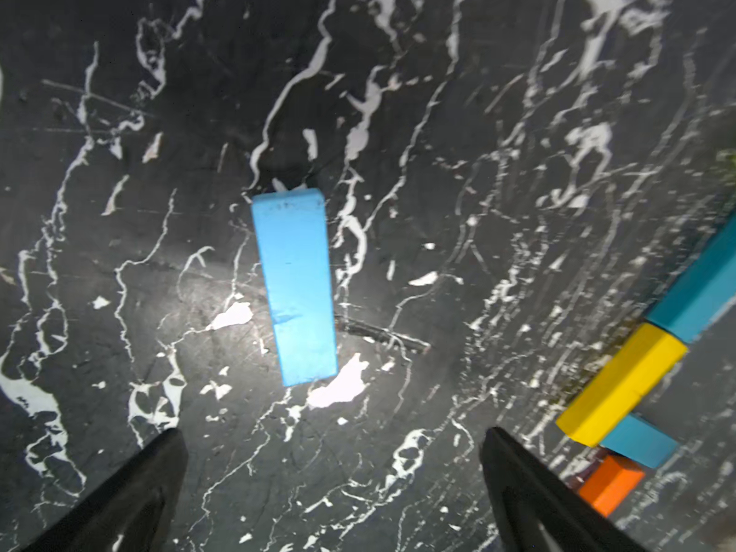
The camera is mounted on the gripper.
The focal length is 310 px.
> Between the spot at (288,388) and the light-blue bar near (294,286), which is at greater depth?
the spot at (288,388)
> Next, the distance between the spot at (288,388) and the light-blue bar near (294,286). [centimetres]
~6.9 centimetres
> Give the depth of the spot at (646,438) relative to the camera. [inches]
~10.9 inches
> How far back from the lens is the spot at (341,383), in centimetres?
~18.2 centimetres
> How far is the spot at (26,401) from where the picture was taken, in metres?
~0.132 metres
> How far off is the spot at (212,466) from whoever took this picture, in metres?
~0.178 metres
